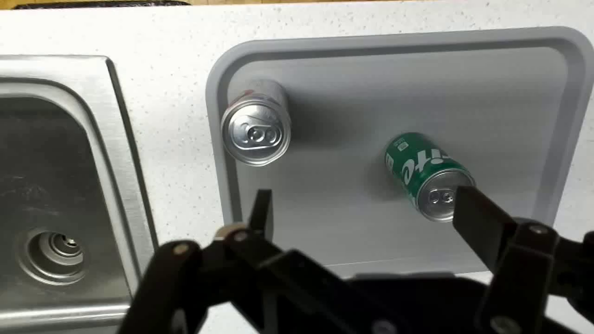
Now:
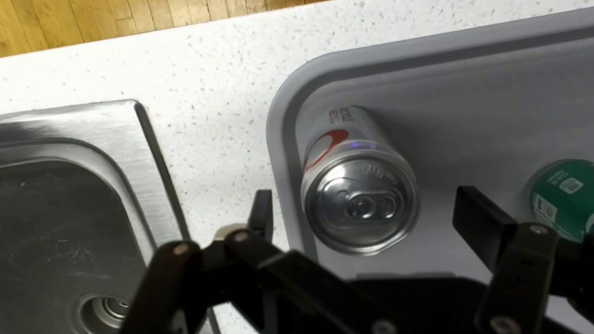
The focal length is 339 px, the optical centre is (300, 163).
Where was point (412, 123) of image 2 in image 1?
[310, 97]
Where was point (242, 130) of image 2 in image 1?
[188, 88]
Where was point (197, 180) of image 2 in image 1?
[150, 123]
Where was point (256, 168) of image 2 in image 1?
[197, 118]
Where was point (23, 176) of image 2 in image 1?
out of view
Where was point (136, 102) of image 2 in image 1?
[107, 58]
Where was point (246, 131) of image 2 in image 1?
[191, 89]
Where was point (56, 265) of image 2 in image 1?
[9, 199]
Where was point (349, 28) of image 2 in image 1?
[269, 25]
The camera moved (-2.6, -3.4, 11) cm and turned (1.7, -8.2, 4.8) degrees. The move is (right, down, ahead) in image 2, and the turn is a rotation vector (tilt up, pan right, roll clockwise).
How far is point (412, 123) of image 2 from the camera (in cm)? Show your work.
Match in image 1: (310, 97)
Lens distortion: small
Without the rotation = (310, 97) rotated by (-1.7, 8.2, -4.8) degrees = (354, 104)
Disparity in x = 354 - 412 = -58 px
Pixels from centre = 354 - 300 = 54 px
Depth = (focal length · move right - pixels from centre · move ahead) / disparity = (339 · (-2.6) - 54 · 11) / (-58) = (-881.4 - 594) / (-58) = -1475.4 / (-58) = 25.4 cm
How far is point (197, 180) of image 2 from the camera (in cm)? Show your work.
Match in image 1: (150, 123)
Lens distortion: small
Without the rotation = (150, 123) rotated by (-1.7, 8.2, -4.8) degrees = (203, 145)
Disparity in y = 145 - 180 = -35 px
Pixels from centre = 145 - 163 = -18 px
Depth = (focal length · move down - pixels from centre · move ahead) / disparity = (339 · (-3.4) - (-18) · 11) / (-35) = (-1152.6 - (-198)) / (-35) = -954.6 / (-35) = 27.3 cm
